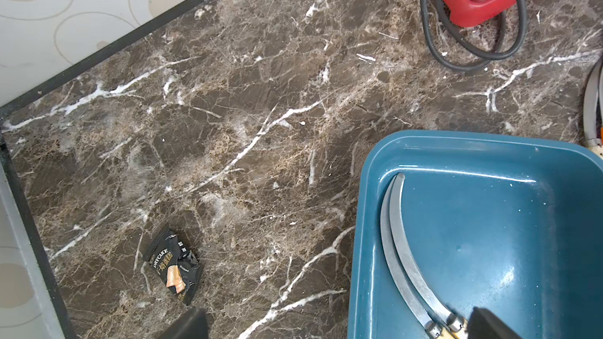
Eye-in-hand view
The remaining forward travel before the fingers are even with the small black snack packet is 16.8 centimeters.
The teal storage tray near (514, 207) lies ahead of the gripper tips, along the gripper axis, by 20.1 centimeters.
Relative to the gripper, the small black snack packet is on the left.
Relative to the jaws, the side-to-side position of the teal storage tray is 21.0 centimeters to the right.
